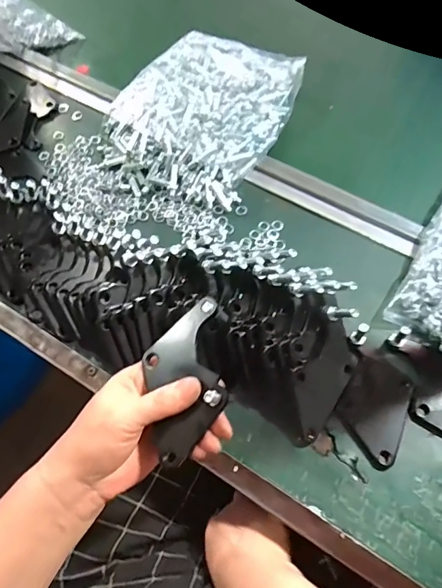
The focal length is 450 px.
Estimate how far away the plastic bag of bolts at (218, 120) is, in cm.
55.6
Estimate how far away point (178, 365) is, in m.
0.313
